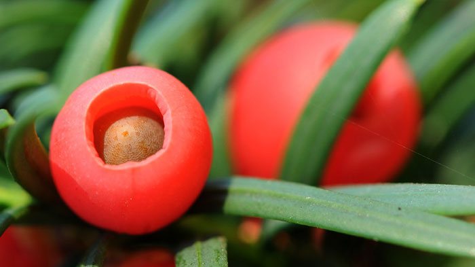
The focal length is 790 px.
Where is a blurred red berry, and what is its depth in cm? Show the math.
Pixel: (290, 94)
Edges: (231, 90), (417, 126)
Span in the image = √((417 − 231)² + (126 − 90)²) = 189 px
Real span ≈ 1.3 cm
Distance from the camera = focal length × real span / span in the image = 790 × 1.3 / 189 = 5.4 cm
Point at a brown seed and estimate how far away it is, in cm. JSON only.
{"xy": [129, 137], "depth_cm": 4.0}
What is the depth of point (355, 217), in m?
0.039
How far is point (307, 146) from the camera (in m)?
0.051
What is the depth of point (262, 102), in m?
0.056
